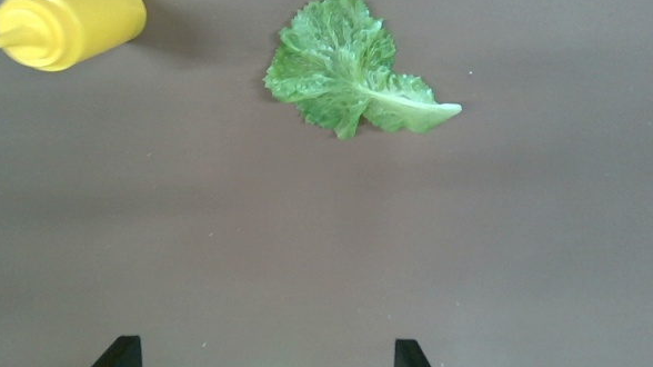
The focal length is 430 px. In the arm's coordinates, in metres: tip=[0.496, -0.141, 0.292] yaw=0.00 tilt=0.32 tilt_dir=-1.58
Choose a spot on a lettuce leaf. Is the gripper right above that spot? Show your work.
Lettuce leaf: pixel (333, 61)
Where the gripper would land: (286, 128)
Error right in the picture ≈ 0.044 m
Error up in the picture ≈ 0.066 m
Picture right, in the arm's axes = (cos(yaw), sin(yaw)) = (cos(0.00), sin(0.00)) = (1.000, 0.000)
Picture up, in the arm's axes = (-sin(yaw), cos(yaw)) = (0.000, 1.000)
Move = error right × picture right + error up × picture up = 0.044 × (1.000, 0.000) + 0.066 × (0.000, 1.000) = (0.044, 0.066) m
Target = tip + move = (0.496, -0.141) + (0.044, 0.066) = (0.540, -0.075) m
Distance to move = √(0.044² + 0.066²) = 0.079 m
Lined up (within 0.02 m)? 0.079 ≥ 0.02, so no
